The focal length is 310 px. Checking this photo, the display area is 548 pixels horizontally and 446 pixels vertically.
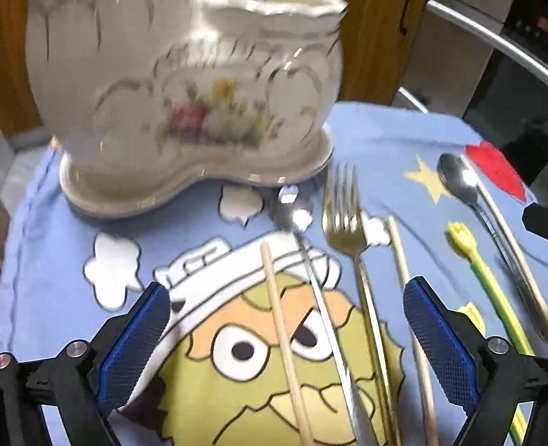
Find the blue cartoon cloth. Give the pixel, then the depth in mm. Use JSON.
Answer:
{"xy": [54, 269], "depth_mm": 142}

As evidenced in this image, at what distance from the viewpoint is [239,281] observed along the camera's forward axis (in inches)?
6.25

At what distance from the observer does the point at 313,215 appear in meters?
0.193

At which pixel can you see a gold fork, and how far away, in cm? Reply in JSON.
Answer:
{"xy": [354, 245], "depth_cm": 18.1}

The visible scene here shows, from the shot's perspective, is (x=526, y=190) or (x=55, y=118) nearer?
(x=55, y=118)

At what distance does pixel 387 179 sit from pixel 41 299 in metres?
0.244

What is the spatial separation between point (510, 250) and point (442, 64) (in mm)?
474

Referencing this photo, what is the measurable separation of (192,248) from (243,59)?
0.103 metres

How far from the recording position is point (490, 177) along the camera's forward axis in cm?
23.9

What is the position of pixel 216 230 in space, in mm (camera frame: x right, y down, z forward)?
(-34, 5, 177)

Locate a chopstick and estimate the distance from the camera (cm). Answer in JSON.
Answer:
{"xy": [289, 364], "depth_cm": 13.4}

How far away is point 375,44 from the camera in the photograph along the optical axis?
652mm

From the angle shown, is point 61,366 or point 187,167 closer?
point 61,366

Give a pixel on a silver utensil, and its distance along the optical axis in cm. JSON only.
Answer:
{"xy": [327, 328], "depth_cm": 14.7}

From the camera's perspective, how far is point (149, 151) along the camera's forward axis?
0.453 feet

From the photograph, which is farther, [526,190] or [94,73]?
[526,190]

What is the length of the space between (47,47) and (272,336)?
0.164 metres

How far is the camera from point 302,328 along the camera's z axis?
0.147 meters

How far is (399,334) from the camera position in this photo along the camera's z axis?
0.147 metres

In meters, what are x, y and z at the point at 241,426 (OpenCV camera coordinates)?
(-0.015, 0.091, 0.113)

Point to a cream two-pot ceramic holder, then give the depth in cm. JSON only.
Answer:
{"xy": [187, 91], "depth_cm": 12.3}

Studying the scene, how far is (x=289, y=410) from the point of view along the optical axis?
12.0 cm
